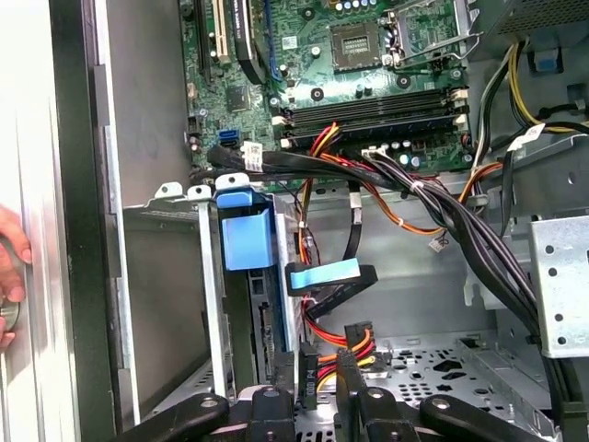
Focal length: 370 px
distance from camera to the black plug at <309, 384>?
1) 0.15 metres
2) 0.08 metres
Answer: 1
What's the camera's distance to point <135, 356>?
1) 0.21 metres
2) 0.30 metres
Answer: 1
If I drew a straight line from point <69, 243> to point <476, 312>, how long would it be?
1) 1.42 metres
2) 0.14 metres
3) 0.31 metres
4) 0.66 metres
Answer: 3
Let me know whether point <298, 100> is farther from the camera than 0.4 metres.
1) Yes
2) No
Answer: 2
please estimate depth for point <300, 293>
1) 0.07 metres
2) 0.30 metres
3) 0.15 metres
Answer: 3
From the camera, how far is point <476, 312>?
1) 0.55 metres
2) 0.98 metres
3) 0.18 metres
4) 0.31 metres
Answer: 4
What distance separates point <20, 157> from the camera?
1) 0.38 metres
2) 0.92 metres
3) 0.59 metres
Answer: 1
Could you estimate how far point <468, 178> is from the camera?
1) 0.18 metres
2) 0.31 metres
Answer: 2
